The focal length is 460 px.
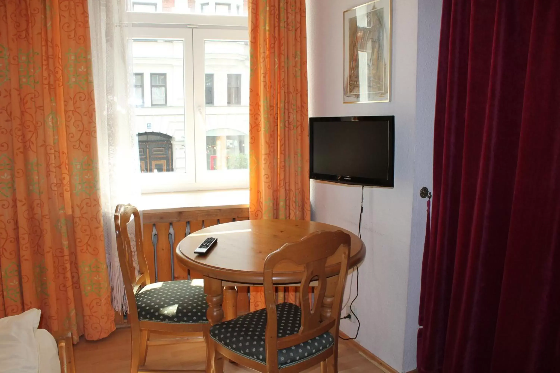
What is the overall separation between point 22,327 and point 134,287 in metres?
0.98

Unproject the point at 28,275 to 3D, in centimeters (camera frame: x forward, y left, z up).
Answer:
(288, 156, -56)

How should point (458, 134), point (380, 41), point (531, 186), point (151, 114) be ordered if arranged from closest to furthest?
point (531, 186), point (458, 134), point (380, 41), point (151, 114)

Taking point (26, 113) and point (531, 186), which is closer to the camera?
point (531, 186)

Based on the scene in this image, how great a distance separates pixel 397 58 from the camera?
8.12ft

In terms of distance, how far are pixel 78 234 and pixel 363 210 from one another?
5.89 ft

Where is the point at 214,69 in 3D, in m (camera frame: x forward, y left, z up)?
(3.63, 0.51, 0.92)

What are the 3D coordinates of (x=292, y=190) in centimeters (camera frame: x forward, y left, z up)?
(334, -9, -3)

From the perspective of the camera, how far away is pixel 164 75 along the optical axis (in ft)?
11.6

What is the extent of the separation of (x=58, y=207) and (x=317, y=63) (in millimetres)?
1970

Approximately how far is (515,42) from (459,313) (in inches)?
47.0

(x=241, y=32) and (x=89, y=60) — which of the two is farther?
(x=241, y=32)

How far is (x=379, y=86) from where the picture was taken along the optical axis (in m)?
2.61

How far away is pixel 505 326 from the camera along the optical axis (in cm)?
188

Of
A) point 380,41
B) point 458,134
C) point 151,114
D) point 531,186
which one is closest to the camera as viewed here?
point 531,186

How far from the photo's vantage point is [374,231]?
276 centimetres

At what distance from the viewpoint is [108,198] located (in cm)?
305

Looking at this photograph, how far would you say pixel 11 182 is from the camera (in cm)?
285

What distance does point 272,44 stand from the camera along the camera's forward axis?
317 centimetres

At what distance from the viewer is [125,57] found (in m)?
2.97

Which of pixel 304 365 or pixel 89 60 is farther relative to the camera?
pixel 89 60

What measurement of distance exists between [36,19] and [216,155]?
60.5 inches

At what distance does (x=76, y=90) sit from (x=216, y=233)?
1.29 metres
